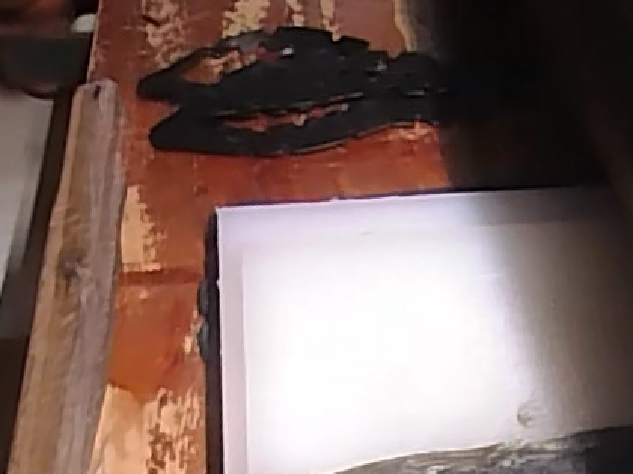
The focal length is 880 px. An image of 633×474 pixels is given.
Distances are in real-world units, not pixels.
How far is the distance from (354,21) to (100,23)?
23.7cm

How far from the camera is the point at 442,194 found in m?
0.580

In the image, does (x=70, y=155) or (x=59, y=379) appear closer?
(x=59, y=379)

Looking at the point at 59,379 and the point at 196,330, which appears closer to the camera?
the point at 59,379

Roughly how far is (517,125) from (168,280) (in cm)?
29.2

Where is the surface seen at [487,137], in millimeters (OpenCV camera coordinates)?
(132, -77, 681)

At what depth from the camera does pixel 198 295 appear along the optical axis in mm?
554

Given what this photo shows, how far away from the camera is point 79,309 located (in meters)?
0.520

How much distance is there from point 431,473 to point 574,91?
1.096ft

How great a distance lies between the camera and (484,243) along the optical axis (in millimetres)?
533

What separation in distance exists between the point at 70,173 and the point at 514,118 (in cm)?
32.9

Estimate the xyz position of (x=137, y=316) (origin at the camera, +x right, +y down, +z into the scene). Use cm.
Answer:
(-11.2, 5.0, 54.9)

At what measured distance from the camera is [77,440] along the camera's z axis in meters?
0.469

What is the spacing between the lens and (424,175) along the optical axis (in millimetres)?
641

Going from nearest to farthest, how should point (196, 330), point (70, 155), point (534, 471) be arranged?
1. point (534, 471)
2. point (196, 330)
3. point (70, 155)

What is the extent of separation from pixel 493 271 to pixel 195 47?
0.366m

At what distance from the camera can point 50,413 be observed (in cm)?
47.0

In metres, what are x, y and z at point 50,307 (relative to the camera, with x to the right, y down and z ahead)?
(-0.159, 0.042, 0.523)

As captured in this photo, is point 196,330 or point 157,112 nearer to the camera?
point 196,330

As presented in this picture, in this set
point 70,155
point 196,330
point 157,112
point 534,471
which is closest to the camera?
point 534,471

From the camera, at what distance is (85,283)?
21.00 inches

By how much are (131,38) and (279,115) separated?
186 mm

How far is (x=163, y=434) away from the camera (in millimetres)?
486
